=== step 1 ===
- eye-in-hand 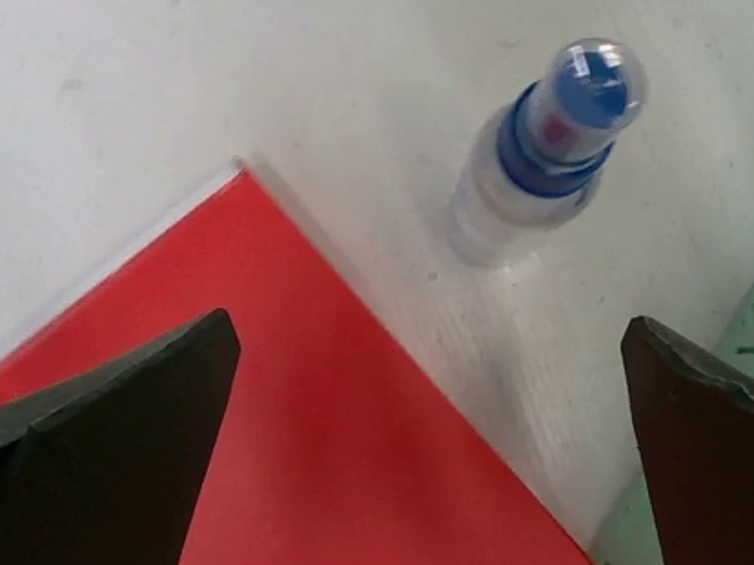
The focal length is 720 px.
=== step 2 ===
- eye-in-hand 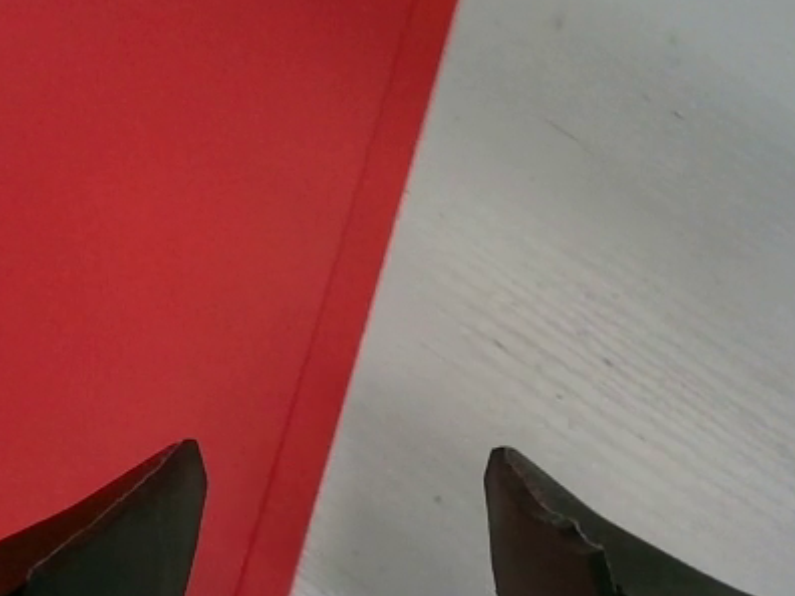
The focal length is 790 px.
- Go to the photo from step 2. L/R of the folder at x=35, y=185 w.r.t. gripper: left
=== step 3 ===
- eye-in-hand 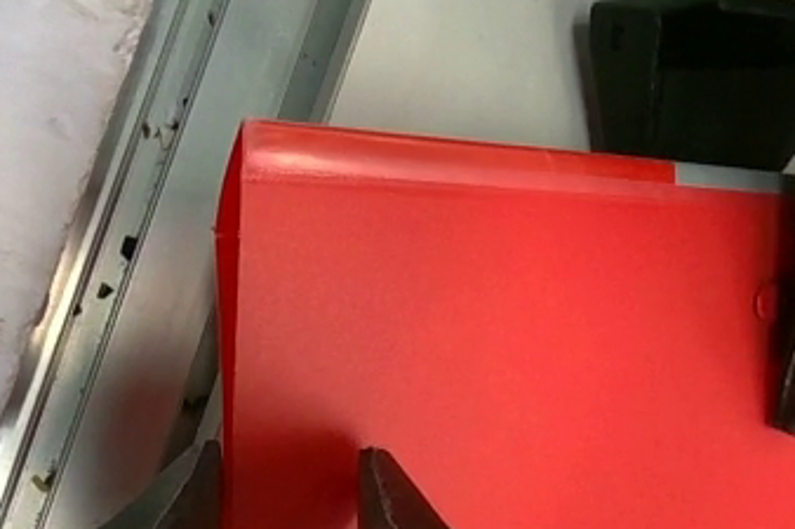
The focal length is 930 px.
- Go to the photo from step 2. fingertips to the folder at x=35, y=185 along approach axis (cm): 10.4
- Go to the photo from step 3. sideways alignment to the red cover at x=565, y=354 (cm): right 5.0
